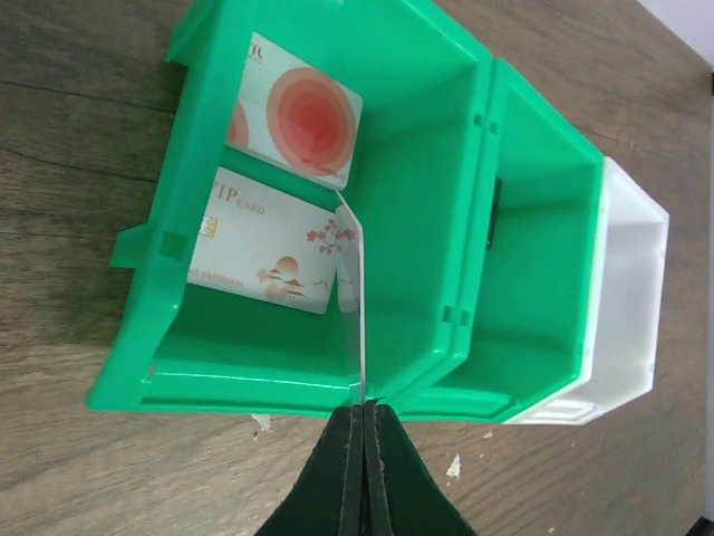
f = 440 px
depth to the VIP card at (262,251) = 8.3 in.
the red-circle card at (296,112) camera depth = 8.5 in.
the green-and-white bin at (166,241) distance to camera = 4.6 in.
the spot at pixel (502,385) / the VIP card at (262,251) distance = 7.0 in.
spatial distance the red-circle card at (296,112) to the green-and-white bin at (166,241) = 4.9 in.
